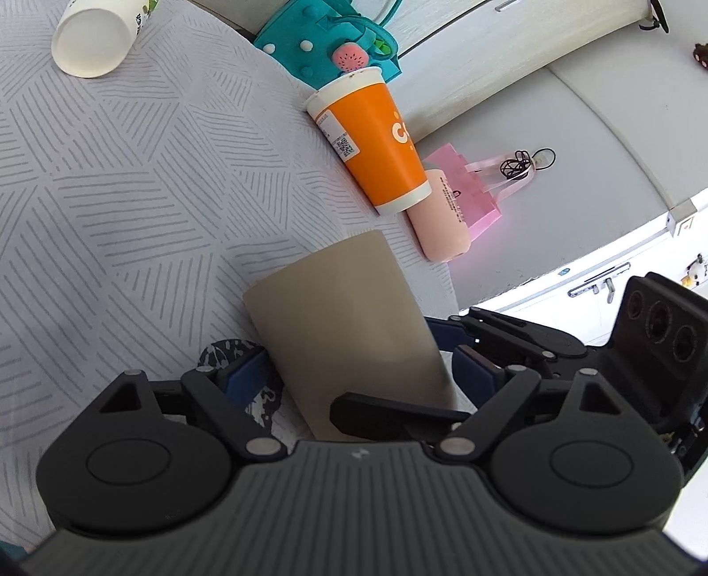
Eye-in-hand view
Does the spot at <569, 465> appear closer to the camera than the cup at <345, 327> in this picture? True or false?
true
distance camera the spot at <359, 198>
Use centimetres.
30.7 cm
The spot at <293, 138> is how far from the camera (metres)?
0.259 m
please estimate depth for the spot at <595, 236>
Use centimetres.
65.3 cm
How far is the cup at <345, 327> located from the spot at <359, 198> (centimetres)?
20.8 cm
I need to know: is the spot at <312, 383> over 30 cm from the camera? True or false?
false
